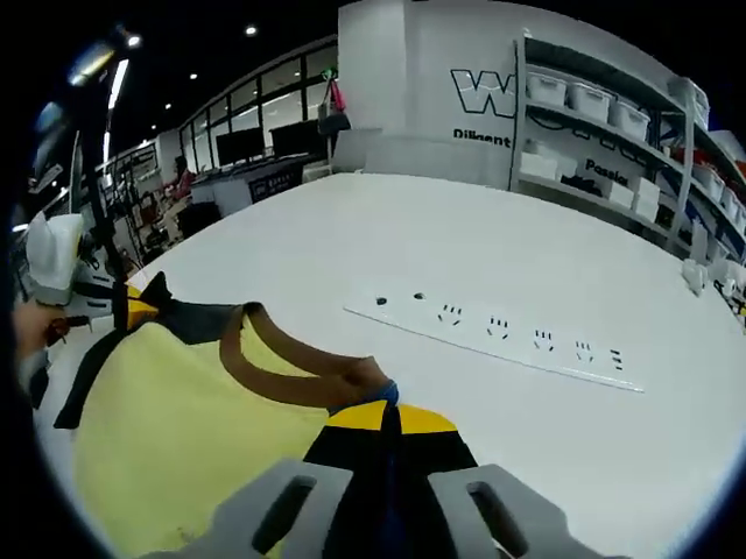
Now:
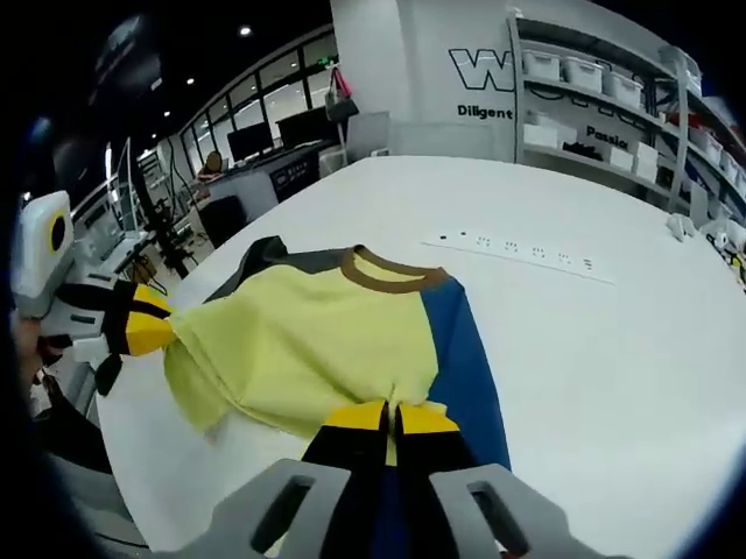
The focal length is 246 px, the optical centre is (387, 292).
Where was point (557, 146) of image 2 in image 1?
[555, 177]
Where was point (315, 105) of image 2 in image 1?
[310, 117]
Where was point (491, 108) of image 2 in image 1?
[488, 134]
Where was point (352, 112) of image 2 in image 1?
[343, 127]
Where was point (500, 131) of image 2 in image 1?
[495, 156]
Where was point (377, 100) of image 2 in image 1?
[371, 117]
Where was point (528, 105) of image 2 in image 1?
[528, 133]
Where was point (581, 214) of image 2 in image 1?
[595, 265]
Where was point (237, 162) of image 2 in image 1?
[222, 166]
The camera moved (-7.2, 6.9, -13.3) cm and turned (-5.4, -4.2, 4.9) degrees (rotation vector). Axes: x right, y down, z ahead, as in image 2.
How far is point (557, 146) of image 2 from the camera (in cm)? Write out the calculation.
Same point in image 1: (555, 177)
Lens distortion: too large to triangulate
Estimated depth: about 127.6 cm
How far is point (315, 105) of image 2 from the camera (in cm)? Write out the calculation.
Same point in image 1: (310, 117)
Lens distortion: too large to triangulate
Estimated depth: about 261.9 cm
